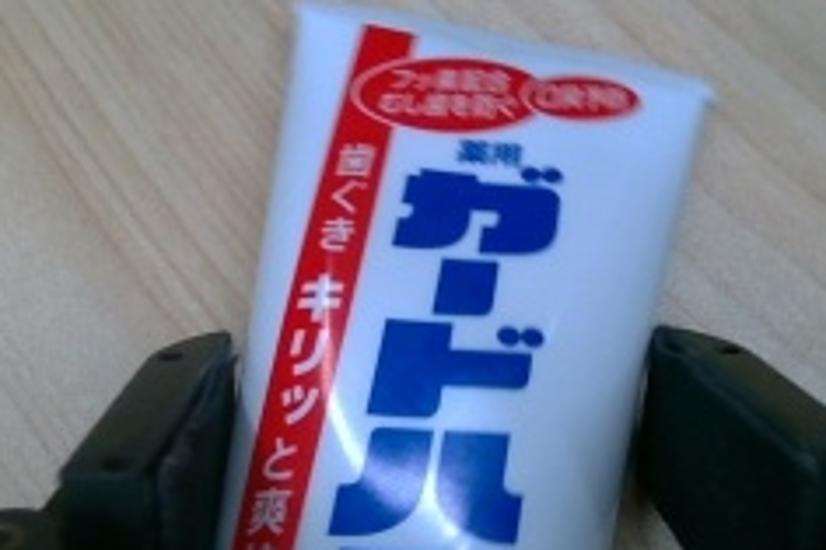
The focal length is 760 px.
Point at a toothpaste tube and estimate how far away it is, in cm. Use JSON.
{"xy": [463, 418], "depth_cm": 8.1}
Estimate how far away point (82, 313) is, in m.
0.113
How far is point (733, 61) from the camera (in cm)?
11.7
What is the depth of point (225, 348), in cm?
8.9
